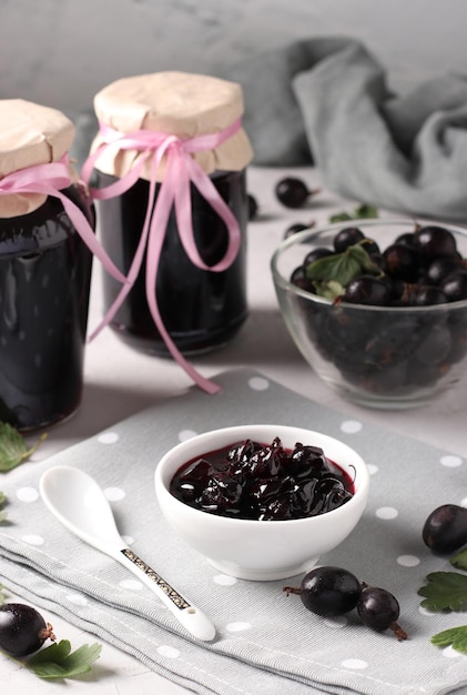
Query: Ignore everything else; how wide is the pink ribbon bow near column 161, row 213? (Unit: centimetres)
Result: 6.0
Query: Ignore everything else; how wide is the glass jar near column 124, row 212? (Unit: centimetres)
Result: 6.8
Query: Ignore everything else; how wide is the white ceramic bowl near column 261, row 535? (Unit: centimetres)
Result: 7.5
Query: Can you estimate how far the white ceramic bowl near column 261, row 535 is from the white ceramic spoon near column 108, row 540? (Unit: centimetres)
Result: 7.6
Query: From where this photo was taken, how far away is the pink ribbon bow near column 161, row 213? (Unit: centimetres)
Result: 80.7
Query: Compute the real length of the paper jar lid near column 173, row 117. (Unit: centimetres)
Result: 6.7
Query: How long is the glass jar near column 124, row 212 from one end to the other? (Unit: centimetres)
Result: 12.9
